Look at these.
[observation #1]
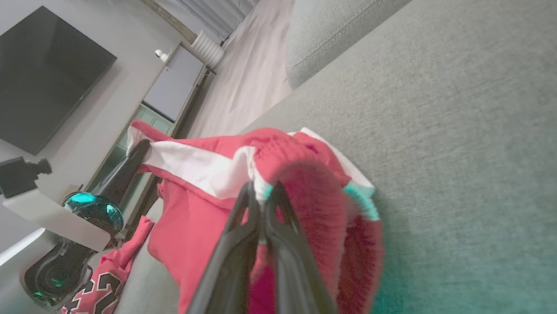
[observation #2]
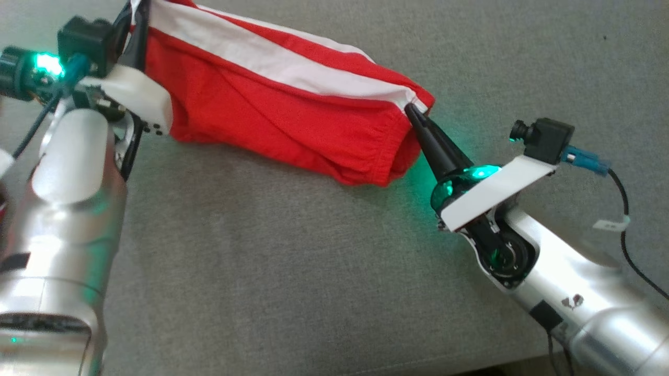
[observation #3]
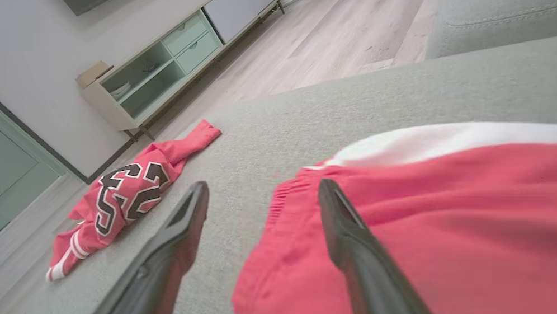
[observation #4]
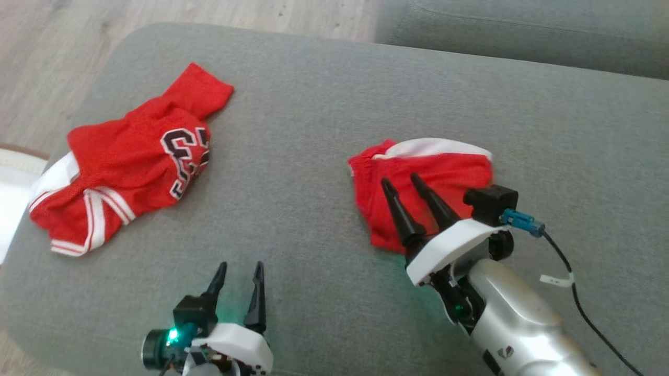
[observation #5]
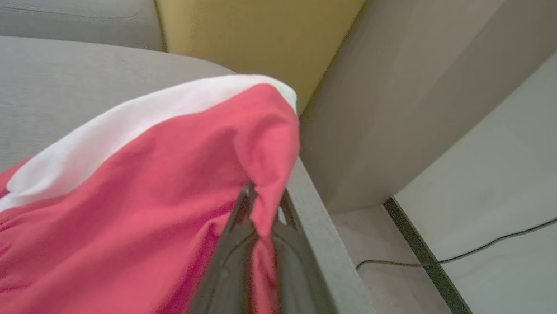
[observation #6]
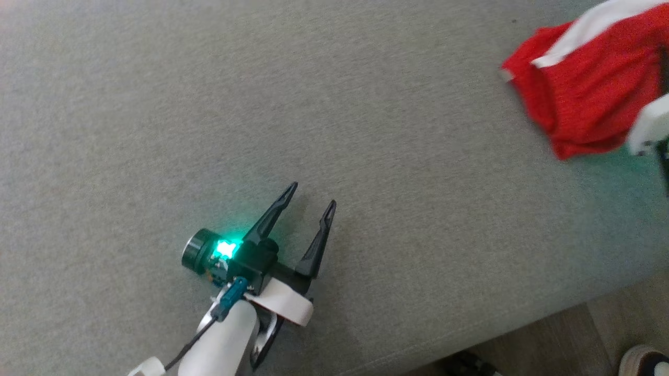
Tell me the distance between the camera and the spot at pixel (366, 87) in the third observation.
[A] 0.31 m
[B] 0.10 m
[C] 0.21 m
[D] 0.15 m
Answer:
A
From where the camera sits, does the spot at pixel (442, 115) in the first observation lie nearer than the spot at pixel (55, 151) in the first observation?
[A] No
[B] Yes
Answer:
B
